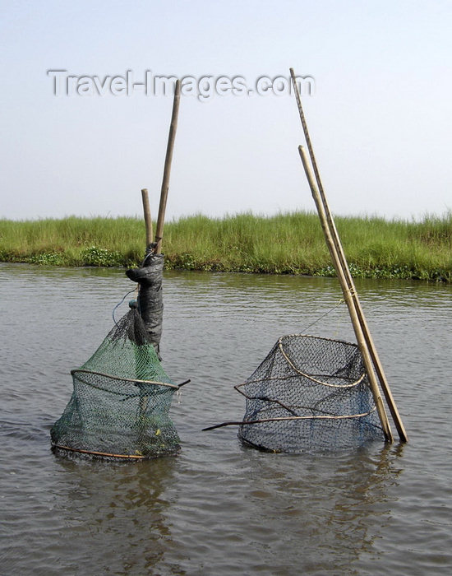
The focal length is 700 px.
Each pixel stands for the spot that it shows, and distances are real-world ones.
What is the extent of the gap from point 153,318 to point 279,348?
3.14ft

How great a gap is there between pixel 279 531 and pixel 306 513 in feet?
0.94

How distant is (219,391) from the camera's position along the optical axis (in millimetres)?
6273

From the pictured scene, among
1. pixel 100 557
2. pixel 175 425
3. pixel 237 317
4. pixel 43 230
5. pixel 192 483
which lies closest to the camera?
pixel 100 557

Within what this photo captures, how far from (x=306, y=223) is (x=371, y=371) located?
50.0 ft

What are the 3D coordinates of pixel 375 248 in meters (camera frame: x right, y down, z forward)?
(3.63, -0.95, 16.91)

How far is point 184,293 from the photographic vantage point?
13461mm

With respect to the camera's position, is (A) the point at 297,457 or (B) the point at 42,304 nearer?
(A) the point at 297,457

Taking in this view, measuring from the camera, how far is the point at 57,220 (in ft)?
79.3

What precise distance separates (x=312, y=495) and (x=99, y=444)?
4.63ft

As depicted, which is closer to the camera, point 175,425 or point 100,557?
point 100,557

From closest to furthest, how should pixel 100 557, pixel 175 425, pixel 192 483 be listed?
pixel 100 557 < pixel 192 483 < pixel 175 425

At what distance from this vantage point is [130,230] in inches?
849

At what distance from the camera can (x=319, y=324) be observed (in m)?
9.98

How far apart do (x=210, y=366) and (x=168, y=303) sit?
4.96 m

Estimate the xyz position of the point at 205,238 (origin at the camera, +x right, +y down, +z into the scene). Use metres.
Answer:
(-0.57, -1.40, 19.64)

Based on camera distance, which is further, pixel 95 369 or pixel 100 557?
pixel 95 369

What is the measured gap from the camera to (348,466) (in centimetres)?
449

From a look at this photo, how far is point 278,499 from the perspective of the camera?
396cm

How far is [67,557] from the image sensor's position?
10.7ft

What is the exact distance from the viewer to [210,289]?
46.4 feet

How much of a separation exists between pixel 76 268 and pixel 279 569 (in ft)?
53.3

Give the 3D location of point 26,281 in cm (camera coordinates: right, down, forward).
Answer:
(-438, -14, 1534)
